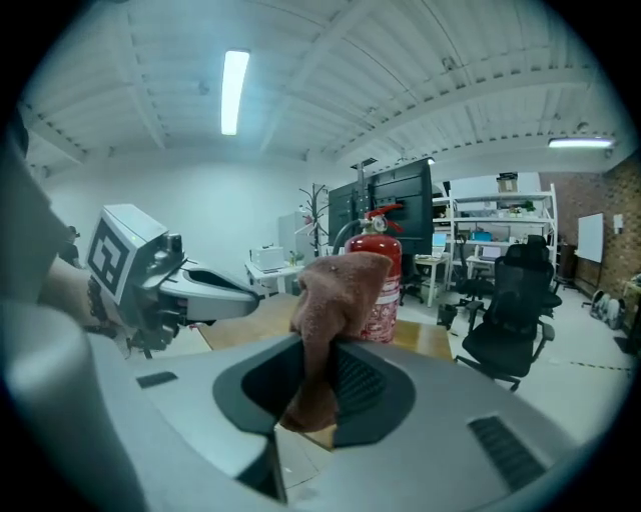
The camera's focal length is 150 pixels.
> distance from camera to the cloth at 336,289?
about 3.9 in
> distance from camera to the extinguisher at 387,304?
about 11.2 in
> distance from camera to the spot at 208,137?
about 69.4 in
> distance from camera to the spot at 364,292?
about 4.0 in
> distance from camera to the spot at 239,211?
about 89.3 in
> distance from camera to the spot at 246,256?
about 94.4 in
